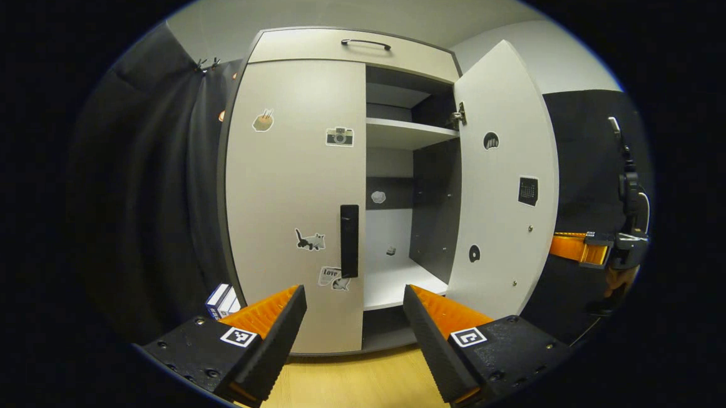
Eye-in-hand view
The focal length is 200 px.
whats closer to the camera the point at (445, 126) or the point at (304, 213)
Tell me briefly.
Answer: That's the point at (304, 213).
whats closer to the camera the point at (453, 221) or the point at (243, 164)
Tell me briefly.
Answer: That's the point at (243, 164).
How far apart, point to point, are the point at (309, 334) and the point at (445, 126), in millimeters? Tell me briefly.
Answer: That's roughly 667 millimeters.
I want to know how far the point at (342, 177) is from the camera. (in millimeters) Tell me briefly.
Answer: I'd estimate 332 millimeters.
